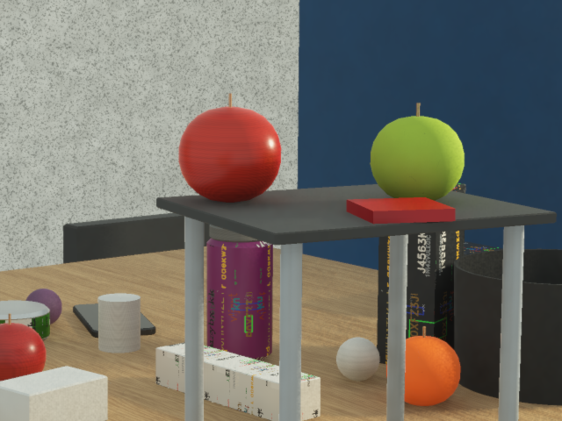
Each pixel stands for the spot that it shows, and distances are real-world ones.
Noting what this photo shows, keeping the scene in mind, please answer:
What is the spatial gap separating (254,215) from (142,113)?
13.065ft

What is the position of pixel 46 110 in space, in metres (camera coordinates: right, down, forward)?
(-0.750, -0.319, 4.845)

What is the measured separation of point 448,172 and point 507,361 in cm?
14.6

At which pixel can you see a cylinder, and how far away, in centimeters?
(118, 323), 159.5 centimeters

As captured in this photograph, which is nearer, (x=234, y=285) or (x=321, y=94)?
(x=234, y=285)

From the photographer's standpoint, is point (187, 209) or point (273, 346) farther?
point (273, 346)

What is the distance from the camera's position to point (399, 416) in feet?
4.119

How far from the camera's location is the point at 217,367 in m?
1.399

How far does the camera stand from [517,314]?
1104mm

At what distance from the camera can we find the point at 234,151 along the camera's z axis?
1.091 m

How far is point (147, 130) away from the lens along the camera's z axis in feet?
16.489

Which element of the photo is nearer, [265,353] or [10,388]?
[10,388]

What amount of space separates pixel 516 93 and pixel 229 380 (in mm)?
790

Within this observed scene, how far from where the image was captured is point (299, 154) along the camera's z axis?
2.382m

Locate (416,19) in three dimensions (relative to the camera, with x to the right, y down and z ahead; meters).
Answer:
(0.193, -0.272, 2.152)

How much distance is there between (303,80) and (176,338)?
784 millimetres

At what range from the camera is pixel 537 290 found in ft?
4.579

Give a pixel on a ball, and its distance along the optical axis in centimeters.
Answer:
(357,359), 147.1 centimeters

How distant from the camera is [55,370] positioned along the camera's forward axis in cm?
135.6
